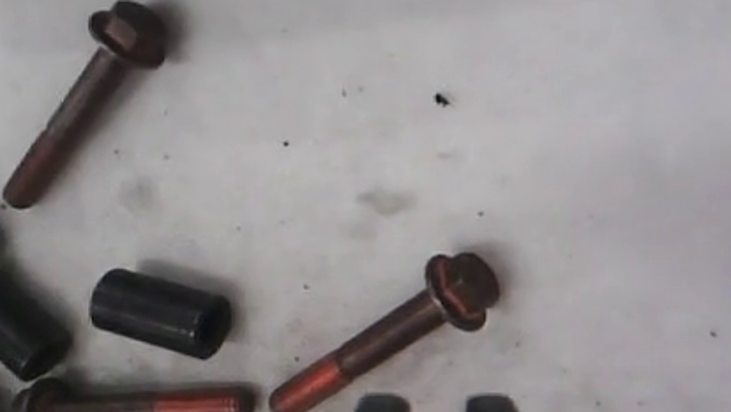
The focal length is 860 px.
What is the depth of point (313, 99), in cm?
22.7
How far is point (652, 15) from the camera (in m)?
0.196
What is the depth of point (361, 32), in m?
0.220
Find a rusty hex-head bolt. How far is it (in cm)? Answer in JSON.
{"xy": [129, 34], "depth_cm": 22.5}
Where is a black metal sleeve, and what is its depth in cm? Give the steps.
Location: (152, 310)
Edge pixels: (94, 294), (228, 332)
Apparent span = √((228 - 94)² + (332 - 294)²) = 139 px
True span ≈ 3.9 cm
Depth = focal length · true span / apparent span = 860 · 3.9 / 139 = 24.1 cm
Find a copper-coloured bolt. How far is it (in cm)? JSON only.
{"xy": [46, 407], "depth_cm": 25.7}
